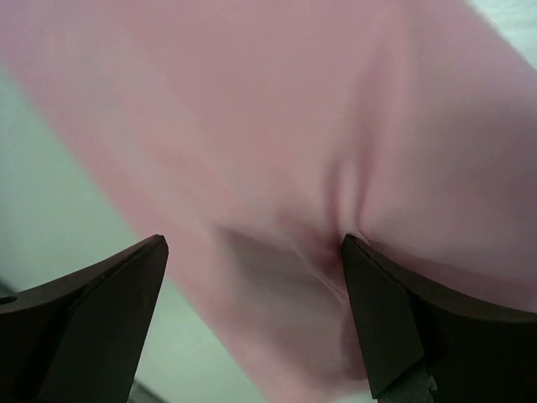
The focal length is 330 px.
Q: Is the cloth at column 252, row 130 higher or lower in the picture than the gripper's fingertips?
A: higher
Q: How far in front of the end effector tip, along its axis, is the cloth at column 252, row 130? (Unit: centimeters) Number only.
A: 4.7
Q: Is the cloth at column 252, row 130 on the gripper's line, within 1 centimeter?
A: no
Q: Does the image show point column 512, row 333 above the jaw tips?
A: no
